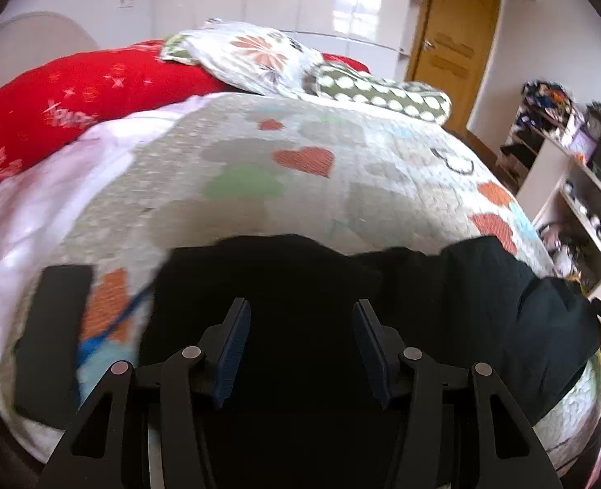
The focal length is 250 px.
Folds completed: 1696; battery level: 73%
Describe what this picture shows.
Two black gripper fingers reach toward a crumpled black cloth on a bed with a heart-patterned cover, with pillows, a door and cluttered shelves behind it.
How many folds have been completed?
1696 folds have been completed.
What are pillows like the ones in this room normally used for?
They are normally used to support the head while resting or sleeping.
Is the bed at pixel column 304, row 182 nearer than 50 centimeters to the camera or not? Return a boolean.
true
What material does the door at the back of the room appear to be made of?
The door appears to be made of wood.
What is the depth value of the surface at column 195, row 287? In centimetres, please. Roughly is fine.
about 15 centimeters
